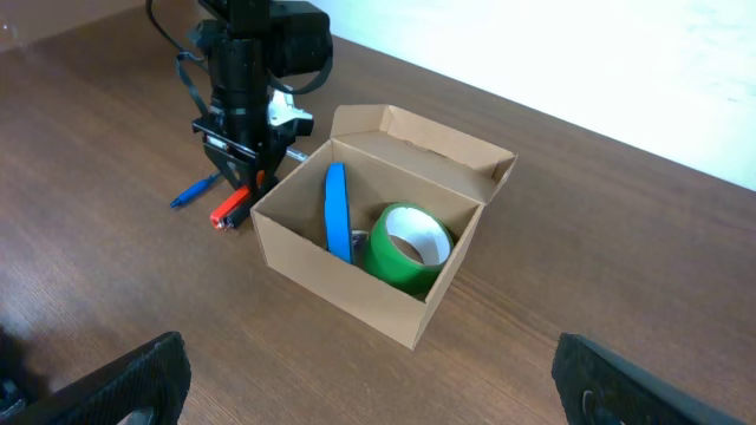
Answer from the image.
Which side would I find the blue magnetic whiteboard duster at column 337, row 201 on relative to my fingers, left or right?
Left.
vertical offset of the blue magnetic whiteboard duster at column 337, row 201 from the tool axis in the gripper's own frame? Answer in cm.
Down: 8.8 cm.
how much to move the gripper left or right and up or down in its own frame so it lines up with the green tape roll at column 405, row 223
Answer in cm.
Right: 3.4 cm, down: 12.6 cm.
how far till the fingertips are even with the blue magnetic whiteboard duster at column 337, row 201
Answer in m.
0.301 m.
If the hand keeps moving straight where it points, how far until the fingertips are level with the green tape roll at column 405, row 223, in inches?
12.8 in.
